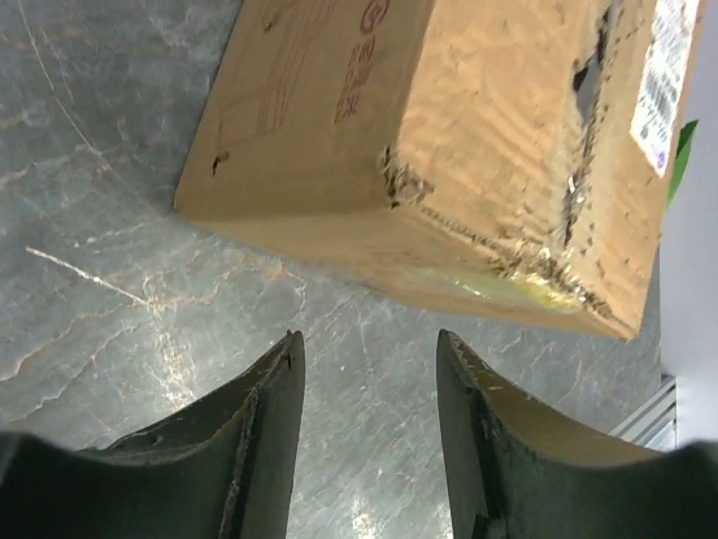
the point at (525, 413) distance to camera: 8.5 cm
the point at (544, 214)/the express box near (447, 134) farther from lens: The point at (544, 214)
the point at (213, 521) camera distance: 6.7 cm
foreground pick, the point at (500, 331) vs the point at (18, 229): The point at (18, 229)
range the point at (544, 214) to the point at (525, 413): 11.8 cm
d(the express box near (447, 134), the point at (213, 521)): 12.2 cm
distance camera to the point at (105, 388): 27.0 cm
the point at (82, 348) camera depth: 26.2 cm
